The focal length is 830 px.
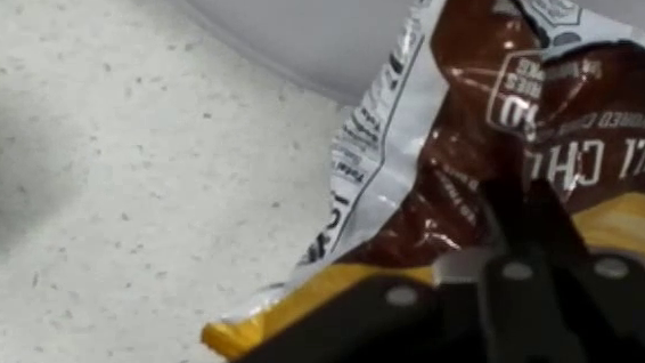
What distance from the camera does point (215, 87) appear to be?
251 millimetres

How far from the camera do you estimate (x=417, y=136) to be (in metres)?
0.159

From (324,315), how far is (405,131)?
2.17 inches

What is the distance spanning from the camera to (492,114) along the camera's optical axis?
0.495 ft

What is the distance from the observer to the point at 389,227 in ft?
0.533

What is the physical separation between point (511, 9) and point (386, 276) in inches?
2.35

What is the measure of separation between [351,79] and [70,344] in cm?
15.0

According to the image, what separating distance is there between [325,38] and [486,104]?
0.296ft

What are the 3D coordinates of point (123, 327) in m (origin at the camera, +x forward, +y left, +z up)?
(0.306, 0.071, -0.052)

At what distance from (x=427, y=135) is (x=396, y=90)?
0.011m

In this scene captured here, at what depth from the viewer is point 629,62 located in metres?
0.152

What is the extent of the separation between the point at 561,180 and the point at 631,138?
0.016m

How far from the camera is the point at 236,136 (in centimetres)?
26.1

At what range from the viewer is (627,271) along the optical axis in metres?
0.120

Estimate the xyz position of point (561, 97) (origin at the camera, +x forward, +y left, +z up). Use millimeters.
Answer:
(152, -44, 16)

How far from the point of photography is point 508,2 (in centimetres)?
15.2

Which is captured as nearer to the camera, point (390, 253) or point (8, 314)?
point (390, 253)

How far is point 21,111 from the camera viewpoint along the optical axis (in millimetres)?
252

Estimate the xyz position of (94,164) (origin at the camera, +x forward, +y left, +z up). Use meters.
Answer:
(0.264, 0.071, 0.005)
